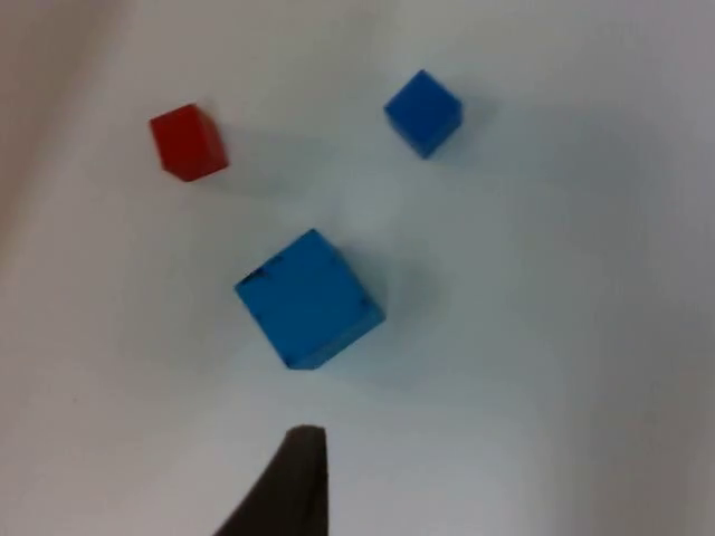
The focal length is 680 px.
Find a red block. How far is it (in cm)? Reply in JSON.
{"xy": [192, 153], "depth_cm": 36.3}
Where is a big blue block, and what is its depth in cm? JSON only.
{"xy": [306, 298], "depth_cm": 31.9}
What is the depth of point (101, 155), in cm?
40.5
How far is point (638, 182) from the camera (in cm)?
34.7
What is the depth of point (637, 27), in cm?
35.9
